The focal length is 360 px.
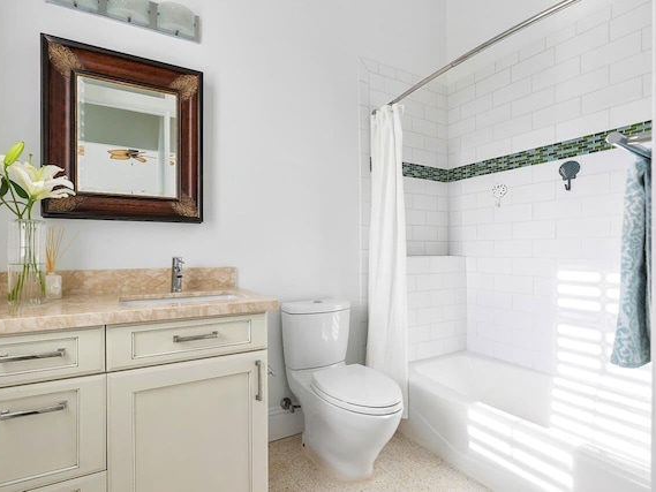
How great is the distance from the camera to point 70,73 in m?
1.57

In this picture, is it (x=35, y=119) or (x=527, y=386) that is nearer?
(x=35, y=119)

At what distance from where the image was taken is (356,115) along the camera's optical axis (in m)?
2.41

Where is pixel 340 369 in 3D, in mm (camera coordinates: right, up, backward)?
(65, -651, -1926)

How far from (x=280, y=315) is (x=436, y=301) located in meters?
1.15

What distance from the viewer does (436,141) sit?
2.86 metres

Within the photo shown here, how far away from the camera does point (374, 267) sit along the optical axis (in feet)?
7.61

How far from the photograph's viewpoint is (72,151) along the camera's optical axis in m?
1.57

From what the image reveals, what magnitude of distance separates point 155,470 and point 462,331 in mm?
2190

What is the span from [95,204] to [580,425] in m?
2.71

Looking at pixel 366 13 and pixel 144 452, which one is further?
pixel 366 13

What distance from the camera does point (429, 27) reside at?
9.40 feet

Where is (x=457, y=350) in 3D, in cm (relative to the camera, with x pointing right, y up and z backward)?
(94, -77, -270)

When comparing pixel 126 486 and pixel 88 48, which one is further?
pixel 88 48

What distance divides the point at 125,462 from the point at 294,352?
94cm

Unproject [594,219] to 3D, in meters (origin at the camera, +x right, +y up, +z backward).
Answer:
(1.47, 0.15, -2.05)

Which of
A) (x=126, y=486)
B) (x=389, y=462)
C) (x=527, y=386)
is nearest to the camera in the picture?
(x=126, y=486)

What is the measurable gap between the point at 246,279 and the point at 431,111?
195 cm

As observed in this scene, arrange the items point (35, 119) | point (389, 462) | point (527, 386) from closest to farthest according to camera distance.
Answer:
point (35, 119)
point (389, 462)
point (527, 386)

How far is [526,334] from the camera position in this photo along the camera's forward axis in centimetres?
237

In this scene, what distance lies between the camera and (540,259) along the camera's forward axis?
230cm

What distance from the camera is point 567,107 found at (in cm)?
219

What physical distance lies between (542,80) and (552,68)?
0.25 feet
